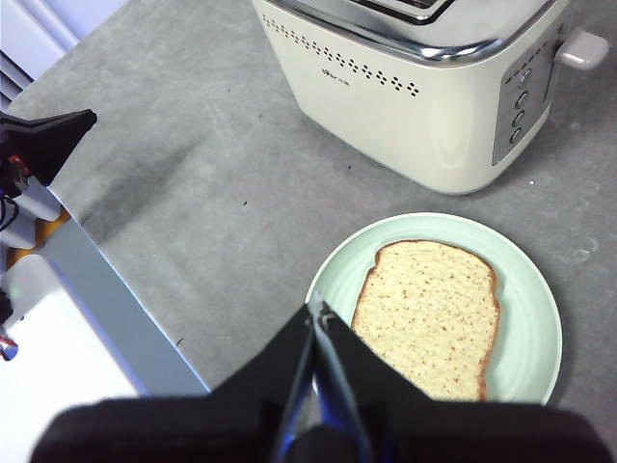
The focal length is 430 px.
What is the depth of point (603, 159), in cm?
39.2
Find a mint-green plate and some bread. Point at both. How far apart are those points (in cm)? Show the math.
Mint-green plate: pixel (525, 359), depth ≈ 33.4 cm
Bread: pixel (427, 306), depth ≈ 35.5 cm
Difference in the image plane ≈ 7.8 cm
Depth difference = 35.5 - 33.4 = 2.1 cm
Total distance = √(difference in the image plane² + depth difference²) = √(7.8² + 2.1²) = 8.1 cm
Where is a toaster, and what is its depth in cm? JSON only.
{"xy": [438, 87], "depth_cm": 28.6}
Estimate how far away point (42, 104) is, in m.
0.672
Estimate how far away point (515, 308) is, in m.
0.352
